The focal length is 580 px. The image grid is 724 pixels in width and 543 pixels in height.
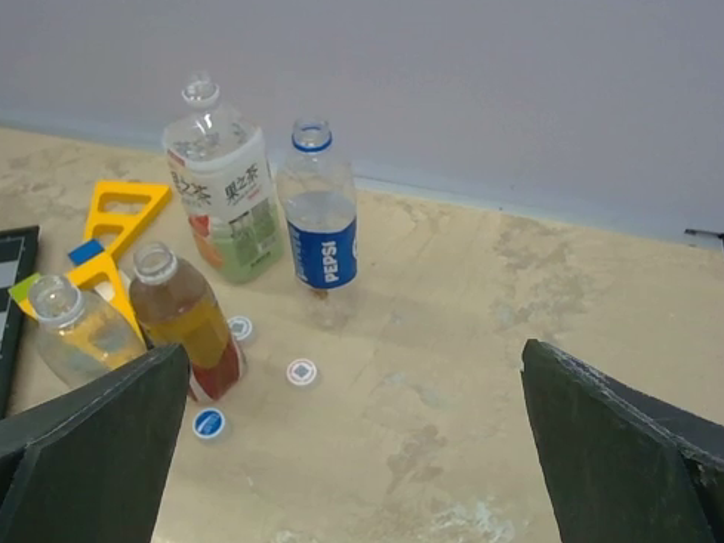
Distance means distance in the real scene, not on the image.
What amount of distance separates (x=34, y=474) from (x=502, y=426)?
0.494m

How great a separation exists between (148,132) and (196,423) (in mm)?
448

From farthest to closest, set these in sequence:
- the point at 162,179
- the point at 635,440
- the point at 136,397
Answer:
1. the point at 162,179
2. the point at 136,397
3. the point at 635,440

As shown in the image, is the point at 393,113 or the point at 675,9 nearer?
the point at 675,9

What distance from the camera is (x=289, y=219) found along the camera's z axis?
1.630 ft

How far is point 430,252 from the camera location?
66.1 cm

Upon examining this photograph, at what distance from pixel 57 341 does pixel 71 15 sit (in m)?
0.483

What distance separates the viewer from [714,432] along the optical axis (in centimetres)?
8.7

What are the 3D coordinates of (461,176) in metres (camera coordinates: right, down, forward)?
(0.121, -0.116, 0.719)

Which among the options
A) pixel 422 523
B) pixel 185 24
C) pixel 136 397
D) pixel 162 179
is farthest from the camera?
pixel 162 179

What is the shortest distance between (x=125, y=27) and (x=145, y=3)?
0.163 ft

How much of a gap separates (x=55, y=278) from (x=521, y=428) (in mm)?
401

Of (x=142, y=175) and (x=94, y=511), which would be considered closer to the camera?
(x=94, y=511)

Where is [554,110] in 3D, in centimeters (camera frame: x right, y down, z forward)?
(20.4, -17.1, 62.1)

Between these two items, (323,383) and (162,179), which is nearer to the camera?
(323,383)

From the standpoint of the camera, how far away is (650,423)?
8.9 cm

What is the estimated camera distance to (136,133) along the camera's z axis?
0.798m

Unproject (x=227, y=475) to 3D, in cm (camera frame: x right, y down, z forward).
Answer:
(-11.8, 17.9, 50.3)

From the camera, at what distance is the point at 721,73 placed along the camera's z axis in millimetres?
547

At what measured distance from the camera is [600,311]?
1.989ft

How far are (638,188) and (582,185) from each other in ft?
0.201

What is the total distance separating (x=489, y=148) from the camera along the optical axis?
678 mm

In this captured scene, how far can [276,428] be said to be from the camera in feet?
1.738
